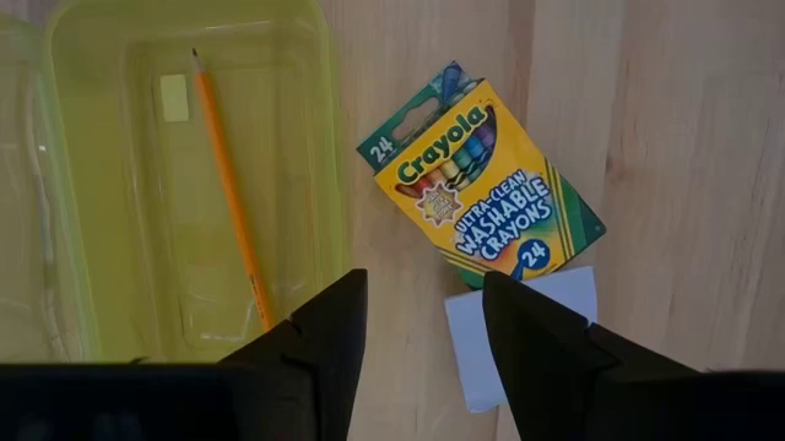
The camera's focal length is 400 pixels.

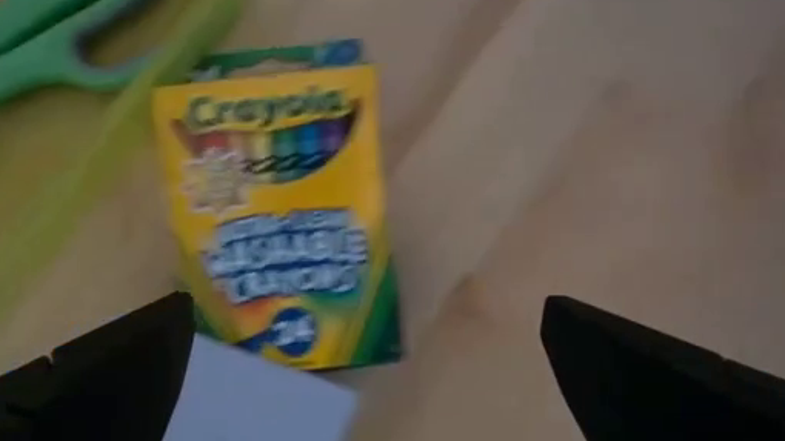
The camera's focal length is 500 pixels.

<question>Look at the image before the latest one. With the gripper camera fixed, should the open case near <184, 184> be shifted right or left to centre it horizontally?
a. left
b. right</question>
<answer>b. right</answer>
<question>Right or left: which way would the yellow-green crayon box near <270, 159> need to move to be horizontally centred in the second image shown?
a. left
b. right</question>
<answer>b. right</answer>
